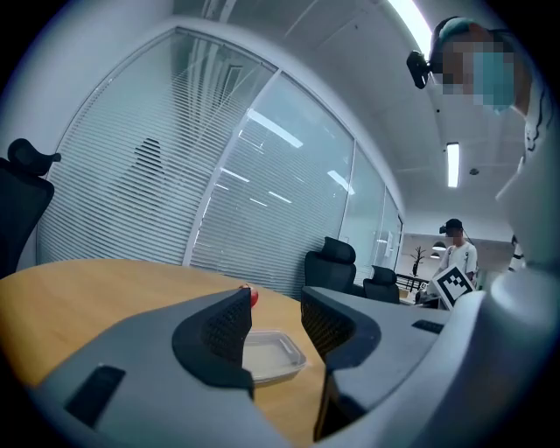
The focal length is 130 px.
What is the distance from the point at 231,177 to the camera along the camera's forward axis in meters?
0.688

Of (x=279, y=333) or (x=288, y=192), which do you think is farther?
(x=288, y=192)

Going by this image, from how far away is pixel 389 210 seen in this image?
6.775 feet

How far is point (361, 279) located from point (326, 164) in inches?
60.64

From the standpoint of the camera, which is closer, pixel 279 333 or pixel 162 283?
pixel 279 333

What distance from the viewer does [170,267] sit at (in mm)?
477

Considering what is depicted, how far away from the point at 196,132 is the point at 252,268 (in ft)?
2.779

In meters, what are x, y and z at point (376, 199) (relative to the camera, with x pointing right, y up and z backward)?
(1.427, 0.365, -1.678)

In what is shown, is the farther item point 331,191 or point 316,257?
point 331,191

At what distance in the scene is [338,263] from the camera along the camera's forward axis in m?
1.013

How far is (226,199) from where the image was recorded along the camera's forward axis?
0.683 m

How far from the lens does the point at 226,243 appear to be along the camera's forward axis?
2.272ft

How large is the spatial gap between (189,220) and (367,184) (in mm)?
1918

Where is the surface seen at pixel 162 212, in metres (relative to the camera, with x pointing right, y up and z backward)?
(-0.567, 0.056, -0.516)

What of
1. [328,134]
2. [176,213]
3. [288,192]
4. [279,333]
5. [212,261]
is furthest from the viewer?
[328,134]

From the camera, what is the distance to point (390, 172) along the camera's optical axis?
2.109 m

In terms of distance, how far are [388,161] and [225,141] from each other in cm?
290.5

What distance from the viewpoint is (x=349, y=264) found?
3.410 ft

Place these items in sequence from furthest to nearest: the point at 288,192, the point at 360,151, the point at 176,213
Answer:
the point at 360,151 > the point at 288,192 > the point at 176,213

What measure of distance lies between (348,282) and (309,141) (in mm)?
1219

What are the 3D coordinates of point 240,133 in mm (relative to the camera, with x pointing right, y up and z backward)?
(-236, 541, -684)

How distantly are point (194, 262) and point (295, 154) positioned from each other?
0.948 meters

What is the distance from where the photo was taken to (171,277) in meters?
0.403
